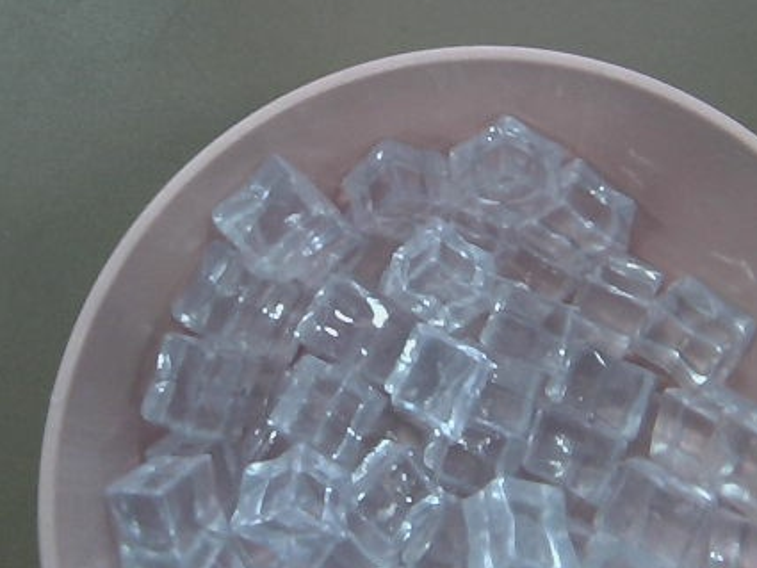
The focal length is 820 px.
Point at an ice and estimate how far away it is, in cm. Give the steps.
Pixel: (287, 230)
Endpoints: (247, 265), (322, 196)
Span in the image = √((322 − 247)² + (265 − 196)²) = 102 px
Actual span ≈ 2.7 cm
Distance = focal length × actual span ÷ span in the image = 820 × 2.7 ÷ 102 = 21.7 cm
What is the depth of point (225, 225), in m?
0.210
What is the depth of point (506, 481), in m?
0.222
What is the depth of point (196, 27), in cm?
29.9
